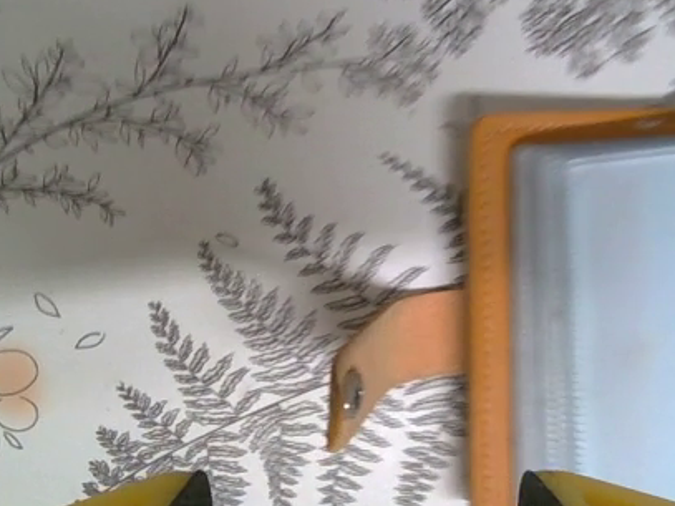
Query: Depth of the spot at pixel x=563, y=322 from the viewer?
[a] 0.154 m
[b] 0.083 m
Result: a
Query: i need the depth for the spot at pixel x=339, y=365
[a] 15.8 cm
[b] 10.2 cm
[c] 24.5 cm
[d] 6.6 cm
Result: a
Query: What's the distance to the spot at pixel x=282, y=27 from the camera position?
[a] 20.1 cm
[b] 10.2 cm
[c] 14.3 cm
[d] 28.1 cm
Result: c
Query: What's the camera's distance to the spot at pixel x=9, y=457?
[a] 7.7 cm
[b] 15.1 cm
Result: b
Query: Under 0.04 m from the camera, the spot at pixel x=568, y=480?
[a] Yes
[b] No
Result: b
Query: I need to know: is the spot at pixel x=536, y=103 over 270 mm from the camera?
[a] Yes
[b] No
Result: b
